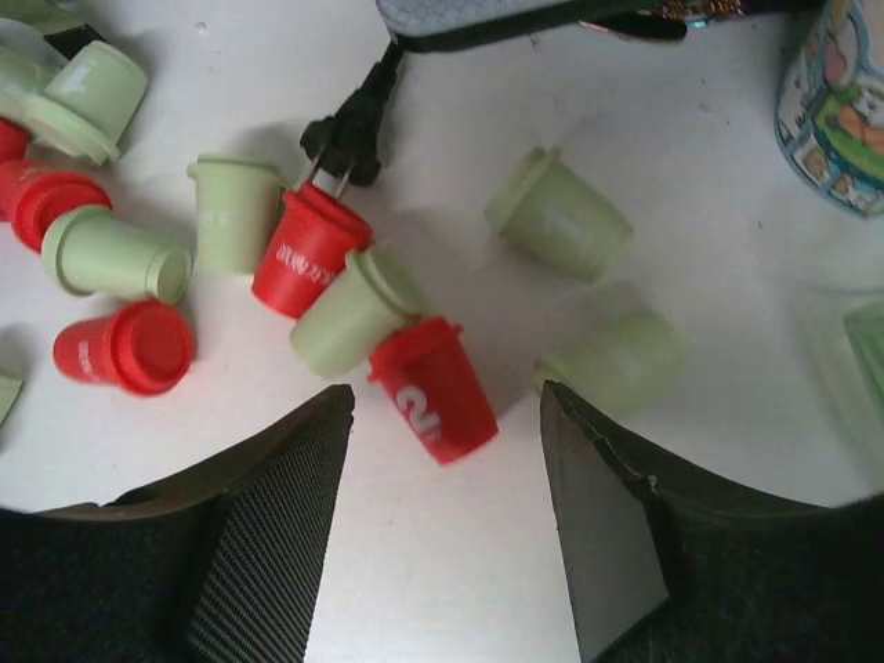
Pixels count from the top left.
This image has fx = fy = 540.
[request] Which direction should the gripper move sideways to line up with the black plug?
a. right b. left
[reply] b
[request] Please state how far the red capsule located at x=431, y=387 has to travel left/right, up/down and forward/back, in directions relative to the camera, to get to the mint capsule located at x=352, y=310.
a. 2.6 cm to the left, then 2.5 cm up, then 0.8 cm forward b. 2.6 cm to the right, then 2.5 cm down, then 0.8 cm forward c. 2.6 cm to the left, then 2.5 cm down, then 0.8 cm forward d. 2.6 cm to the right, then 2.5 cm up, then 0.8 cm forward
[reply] a
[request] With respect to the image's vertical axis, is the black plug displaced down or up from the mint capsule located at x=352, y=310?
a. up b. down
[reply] a
